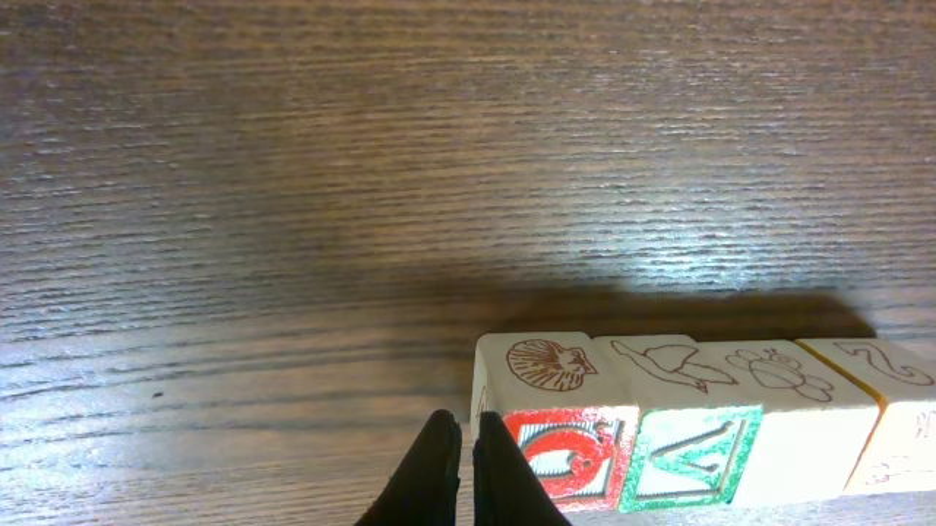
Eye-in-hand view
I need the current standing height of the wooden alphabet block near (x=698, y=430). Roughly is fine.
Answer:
3 centimetres
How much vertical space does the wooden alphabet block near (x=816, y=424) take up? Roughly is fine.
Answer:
3 centimetres
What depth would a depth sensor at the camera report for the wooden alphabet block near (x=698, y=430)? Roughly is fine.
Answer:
10 centimetres
